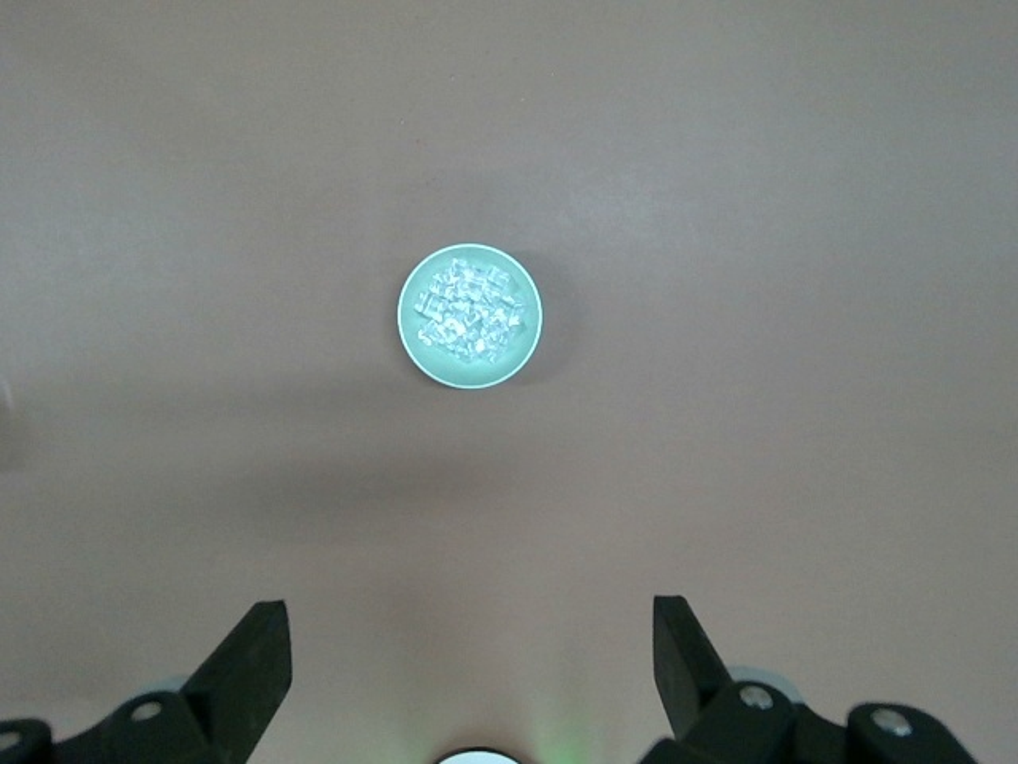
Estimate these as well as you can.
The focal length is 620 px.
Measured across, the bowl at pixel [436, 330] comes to 13.6 cm.
